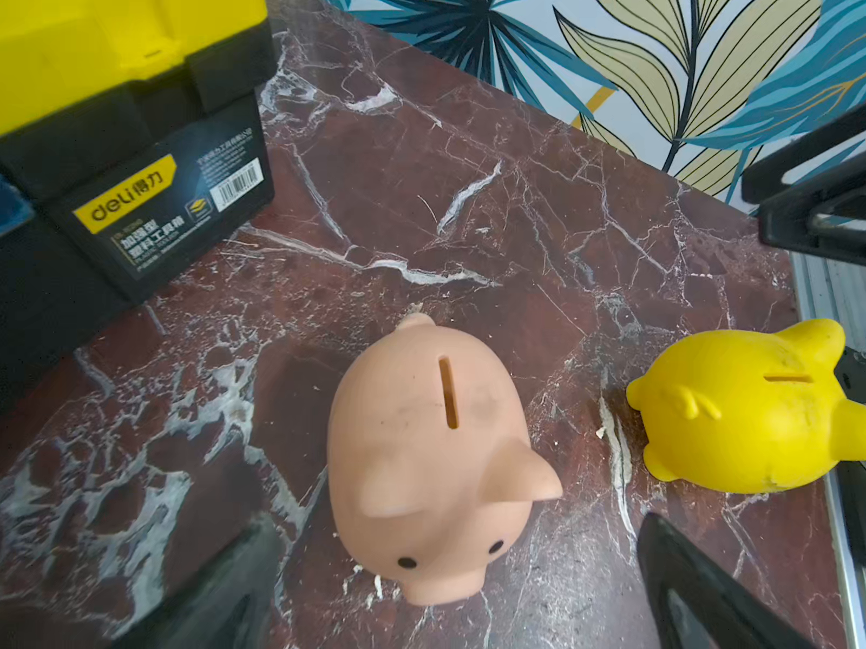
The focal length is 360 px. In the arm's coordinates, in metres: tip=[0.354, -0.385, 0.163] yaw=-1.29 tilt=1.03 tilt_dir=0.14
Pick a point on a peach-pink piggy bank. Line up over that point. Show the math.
Peach-pink piggy bank: at (438, 474)
Going straight down, the gripper lands at: (427, 539)
Gap right in the picture ≈ 0.003 m
Gap up in the picture ≈ 0.020 m
Picture right, in the arm's axes = (cos(yaw), sin(yaw)) = (cos(-1.29), sin(-1.29)) = (0.277, -0.961)
Picture up, in the arm's axes = (-sin(yaw), cos(yaw)) = (0.961, 0.277)
Move = gap right × picture right + gap up × picture up = 0.003 × (0.277, -0.961) + 0.020 × (0.961, 0.277) = (0.020, 0.003) m
New position = tip + move = (0.354, -0.385) + (0.020, 0.003) = (0.374, -0.382) m
Length of the move = √(0.020² + 0.003²) = 0.02022 m
Lined up already (within 0.02 m)? 0.02022 ≥ 0.02, so no
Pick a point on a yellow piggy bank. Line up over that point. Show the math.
Yellow piggy bank: at (752, 420)
Going straight down, the gripper lands at: (427, 539)
Gap right in the picture ≈ 0.184 m
Gap up in the picture ≈ 0.055 m
Picture right, in the arm's axes = (cos(yaw), sin(yaw)) = (cos(-1.29), sin(-1.29)) = (0.277, -0.961)
Picture up, in the arm's axes = (-sin(yaw), cos(yaw)) = (0.961, 0.277)
Move = gap right × picture right + gap up × picture up = 0.184 × (0.277, -0.961) + 0.055 × (0.961, 0.277) = (0.104, -0.162) m
New position = tip + move = (0.354, -0.385) + (0.104, -0.162) = (0.458, -0.547) m
Length of the move = √(0.104² + (-0.162)²) = 0.193 m
Lined up already (within 0.02 m)? 0.193 ≥ 0.02, so no
